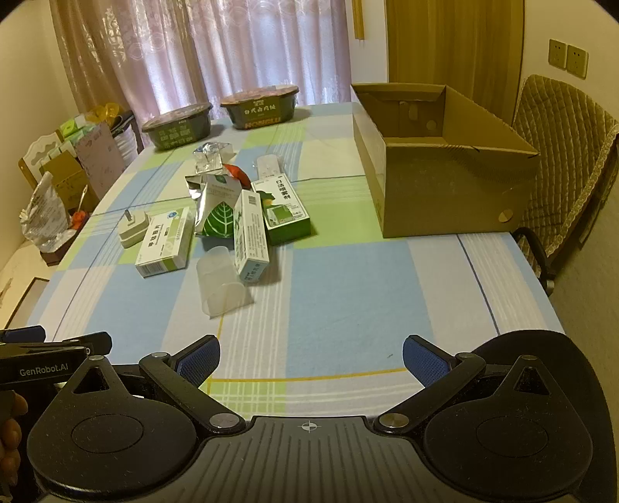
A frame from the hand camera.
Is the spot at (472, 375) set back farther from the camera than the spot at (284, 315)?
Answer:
No
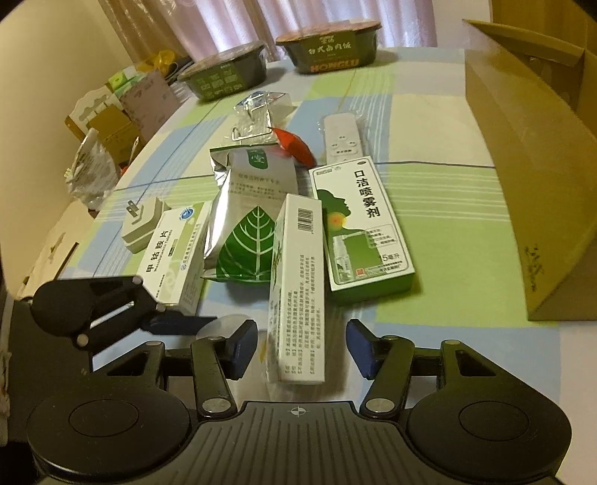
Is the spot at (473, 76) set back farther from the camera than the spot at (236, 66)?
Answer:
No
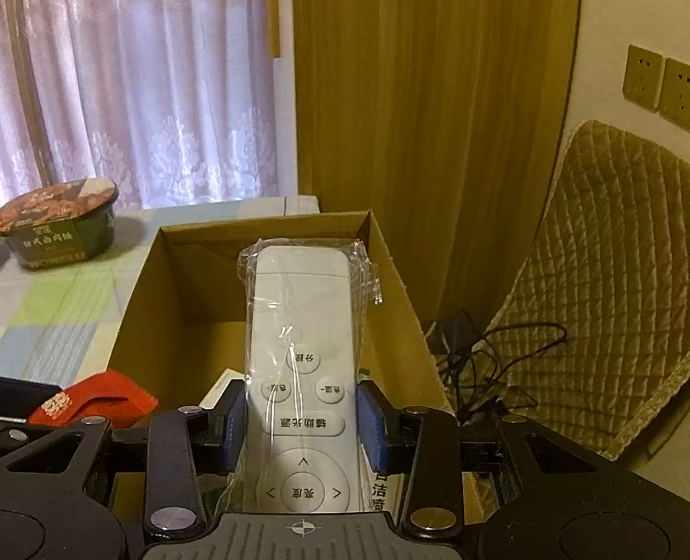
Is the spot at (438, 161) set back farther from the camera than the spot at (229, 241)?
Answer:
Yes
